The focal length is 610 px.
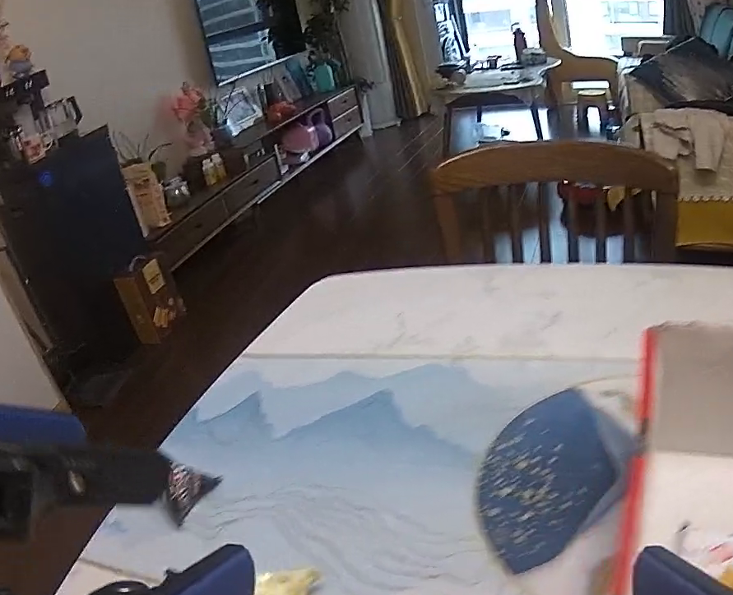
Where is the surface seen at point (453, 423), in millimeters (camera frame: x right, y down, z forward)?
(70, 102, 485)

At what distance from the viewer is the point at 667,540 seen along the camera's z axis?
0.329 m

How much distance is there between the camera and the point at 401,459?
0.462m

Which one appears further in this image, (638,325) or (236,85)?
(236,85)

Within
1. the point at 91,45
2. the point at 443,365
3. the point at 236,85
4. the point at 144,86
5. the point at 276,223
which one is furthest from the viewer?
the point at 236,85

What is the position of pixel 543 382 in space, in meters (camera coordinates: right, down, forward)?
(0.150, 0.071, 0.504)

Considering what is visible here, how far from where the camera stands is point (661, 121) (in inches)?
67.54

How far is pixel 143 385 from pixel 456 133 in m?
2.897

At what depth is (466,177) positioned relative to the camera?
108.0 cm

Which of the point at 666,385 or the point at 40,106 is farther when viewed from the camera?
the point at 40,106

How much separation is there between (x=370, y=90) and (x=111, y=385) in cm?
335.0

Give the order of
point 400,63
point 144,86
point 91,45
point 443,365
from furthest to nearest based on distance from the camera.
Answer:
point 400,63 → point 144,86 → point 91,45 → point 443,365

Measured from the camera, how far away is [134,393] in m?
2.140

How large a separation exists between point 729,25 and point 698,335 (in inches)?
140.88

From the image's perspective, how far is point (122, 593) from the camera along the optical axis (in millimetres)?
85

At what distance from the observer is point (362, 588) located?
0.364 meters

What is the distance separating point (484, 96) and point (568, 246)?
135.6 centimetres

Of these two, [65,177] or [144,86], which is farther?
[144,86]

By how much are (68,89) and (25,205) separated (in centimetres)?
76.9

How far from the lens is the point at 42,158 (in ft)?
6.721

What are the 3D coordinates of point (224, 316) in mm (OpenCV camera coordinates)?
(-587, 67, 2493)

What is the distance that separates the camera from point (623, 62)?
395.2 centimetres

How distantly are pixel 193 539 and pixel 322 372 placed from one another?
21.6cm
